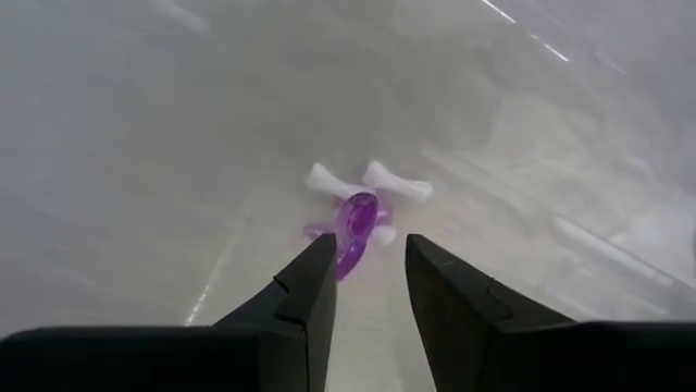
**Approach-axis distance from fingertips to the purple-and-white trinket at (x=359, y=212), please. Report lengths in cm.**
2.3 centimetres

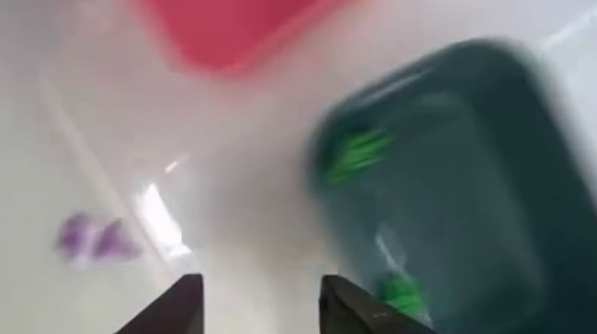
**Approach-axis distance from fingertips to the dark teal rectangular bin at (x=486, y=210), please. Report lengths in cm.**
14.1 centimetres

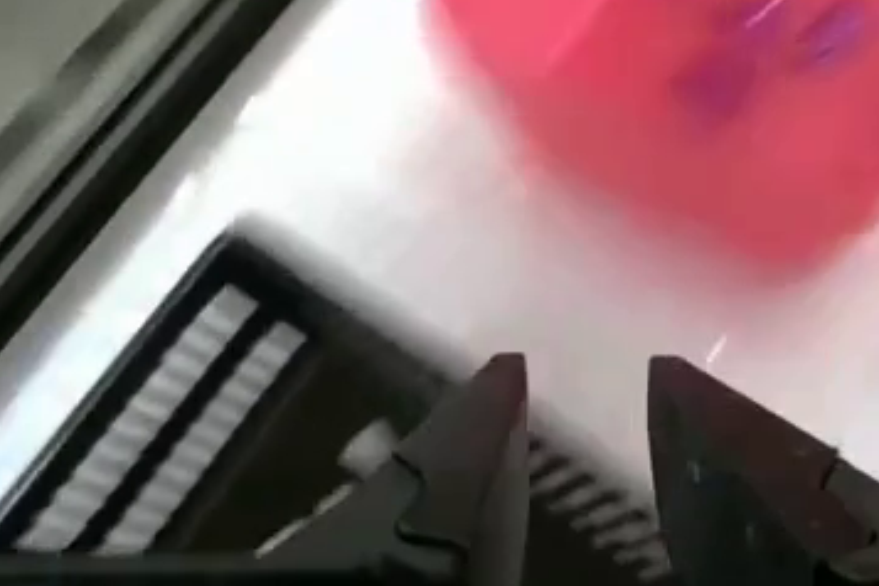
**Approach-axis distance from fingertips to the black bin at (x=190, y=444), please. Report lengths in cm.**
9.1 centimetres

